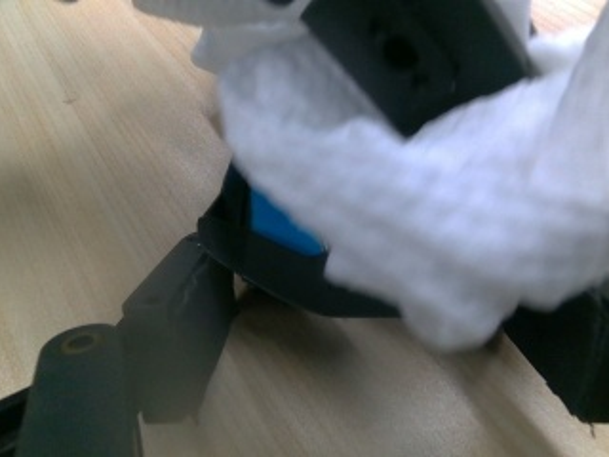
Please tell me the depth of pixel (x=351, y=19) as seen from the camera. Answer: 6 cm
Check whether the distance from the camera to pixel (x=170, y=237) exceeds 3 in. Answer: yes
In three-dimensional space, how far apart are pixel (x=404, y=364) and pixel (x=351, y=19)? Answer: 7 cm
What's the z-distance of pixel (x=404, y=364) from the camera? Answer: 10 cm
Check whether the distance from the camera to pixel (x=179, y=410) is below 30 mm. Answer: no
